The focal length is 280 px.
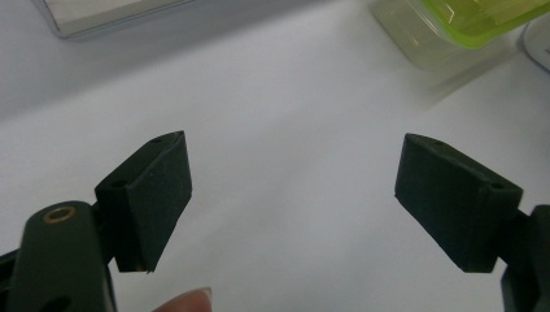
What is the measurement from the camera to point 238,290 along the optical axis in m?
0.160

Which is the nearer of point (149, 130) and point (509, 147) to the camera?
point (149, 130)

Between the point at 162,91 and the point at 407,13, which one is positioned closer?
the point at 162,91

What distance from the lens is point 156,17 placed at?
0.218m

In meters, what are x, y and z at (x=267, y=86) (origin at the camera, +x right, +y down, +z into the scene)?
(-0.006, -0.053, 0.214)

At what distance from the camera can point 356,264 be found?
17.8 centimetres

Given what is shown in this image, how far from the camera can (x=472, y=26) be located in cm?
21.5

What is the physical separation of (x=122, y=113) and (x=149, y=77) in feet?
0.109

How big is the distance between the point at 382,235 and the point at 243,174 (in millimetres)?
101

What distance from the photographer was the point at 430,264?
187 millimetres

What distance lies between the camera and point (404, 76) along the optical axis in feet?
0.798

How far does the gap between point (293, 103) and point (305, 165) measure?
50 mm

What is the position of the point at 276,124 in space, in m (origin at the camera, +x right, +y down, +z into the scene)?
(0.001, -0.023, 0.204)

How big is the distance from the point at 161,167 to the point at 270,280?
0.366 feet

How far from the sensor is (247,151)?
0.192 meters

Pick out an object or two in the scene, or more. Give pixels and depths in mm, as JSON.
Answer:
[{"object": "green container", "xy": [479, 20], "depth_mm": 219}]

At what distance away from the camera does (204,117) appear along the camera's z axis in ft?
0.641

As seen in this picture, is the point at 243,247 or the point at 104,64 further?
the point at 104,64
